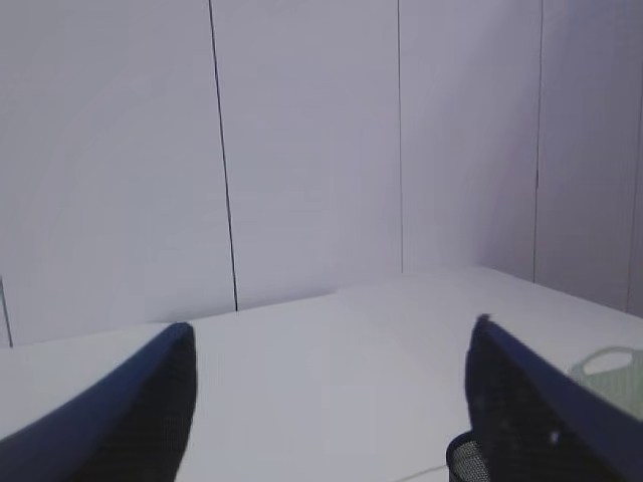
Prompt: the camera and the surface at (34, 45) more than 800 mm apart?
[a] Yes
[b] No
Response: [b]

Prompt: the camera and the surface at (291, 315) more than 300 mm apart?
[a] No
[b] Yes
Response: [b]

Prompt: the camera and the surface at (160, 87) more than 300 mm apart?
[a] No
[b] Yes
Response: [b]

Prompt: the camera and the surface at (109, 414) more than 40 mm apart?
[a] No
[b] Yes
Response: [b]

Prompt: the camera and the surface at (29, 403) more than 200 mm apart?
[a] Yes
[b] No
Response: [a]

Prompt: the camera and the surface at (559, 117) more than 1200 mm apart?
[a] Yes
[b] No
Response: [b]

